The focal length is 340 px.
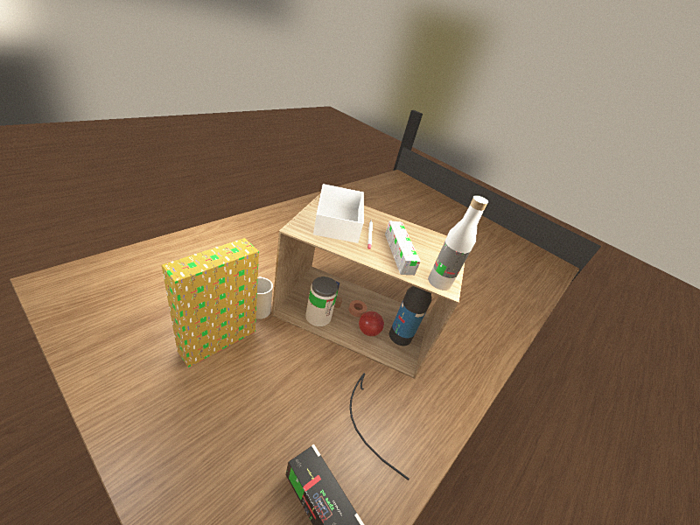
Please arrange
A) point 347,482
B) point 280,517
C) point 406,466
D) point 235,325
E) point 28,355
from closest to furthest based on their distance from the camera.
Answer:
1. point 280,517
2. point 347,482
3. point 406,466
4. point 235,325
5. point 28,355

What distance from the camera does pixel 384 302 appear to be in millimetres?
1203

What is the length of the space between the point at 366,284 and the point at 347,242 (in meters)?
0.409

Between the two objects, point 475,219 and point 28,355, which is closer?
point 475,219

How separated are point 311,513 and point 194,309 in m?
0.485

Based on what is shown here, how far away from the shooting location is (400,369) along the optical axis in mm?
994

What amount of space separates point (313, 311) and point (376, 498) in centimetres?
49.1

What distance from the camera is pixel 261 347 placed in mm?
961

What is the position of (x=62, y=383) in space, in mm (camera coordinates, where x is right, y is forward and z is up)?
(-663, 780, -280)

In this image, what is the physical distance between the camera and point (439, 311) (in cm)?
98.1

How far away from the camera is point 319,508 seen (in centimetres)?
63.6

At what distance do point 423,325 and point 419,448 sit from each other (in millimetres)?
412

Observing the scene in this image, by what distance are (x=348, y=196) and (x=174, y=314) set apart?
55.4cm

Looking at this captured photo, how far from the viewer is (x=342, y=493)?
2.172 feet

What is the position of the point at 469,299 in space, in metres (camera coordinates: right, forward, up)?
(0.466, 1.320, -0.145)

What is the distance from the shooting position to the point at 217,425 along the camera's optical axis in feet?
2.552

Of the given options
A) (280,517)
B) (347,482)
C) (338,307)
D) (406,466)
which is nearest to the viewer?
(280,517)

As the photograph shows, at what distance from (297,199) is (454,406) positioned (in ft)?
3.726

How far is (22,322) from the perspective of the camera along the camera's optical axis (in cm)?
186.2

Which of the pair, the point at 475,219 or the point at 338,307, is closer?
the point at 475,219

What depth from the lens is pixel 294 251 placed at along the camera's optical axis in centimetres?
101.9

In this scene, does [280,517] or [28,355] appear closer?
[280,517]

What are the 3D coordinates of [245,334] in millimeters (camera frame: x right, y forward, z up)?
(-300, 970, -207)
